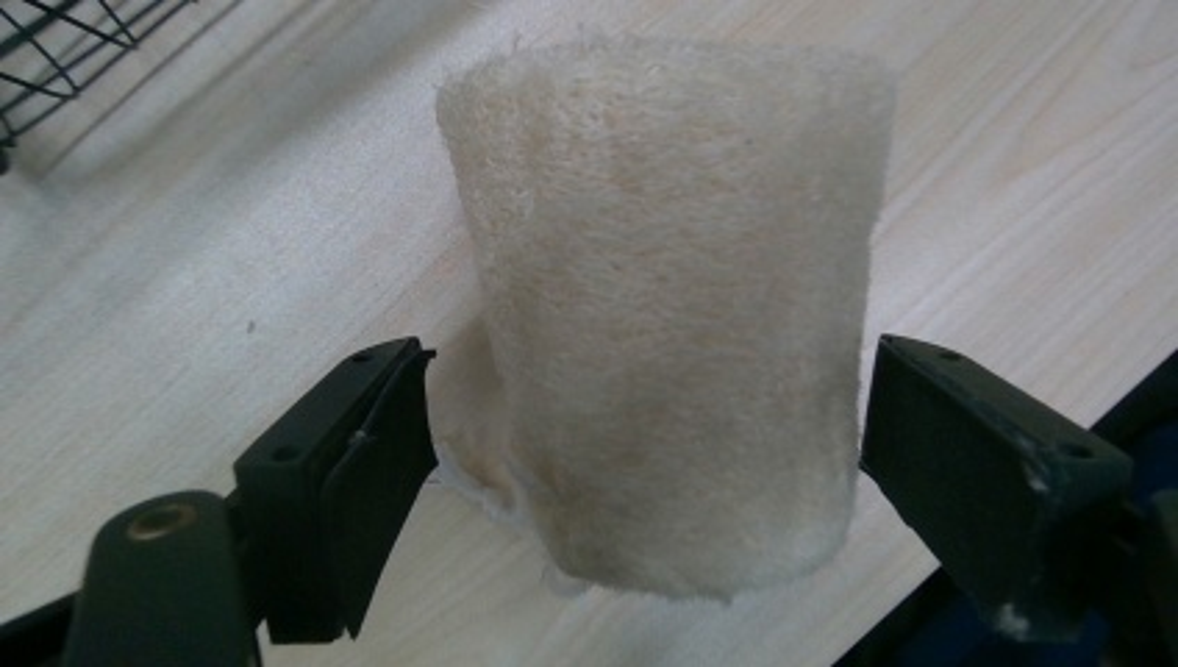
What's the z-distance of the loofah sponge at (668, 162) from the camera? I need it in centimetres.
~6.6cm
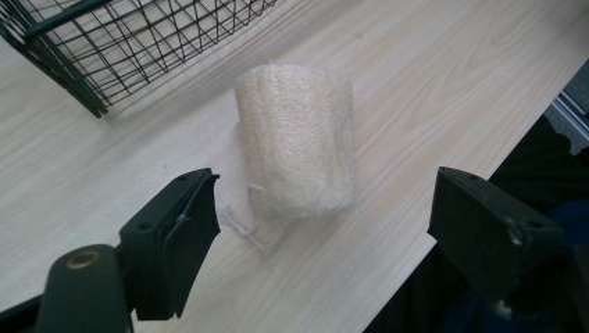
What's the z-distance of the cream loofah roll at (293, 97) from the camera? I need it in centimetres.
~14.3cm
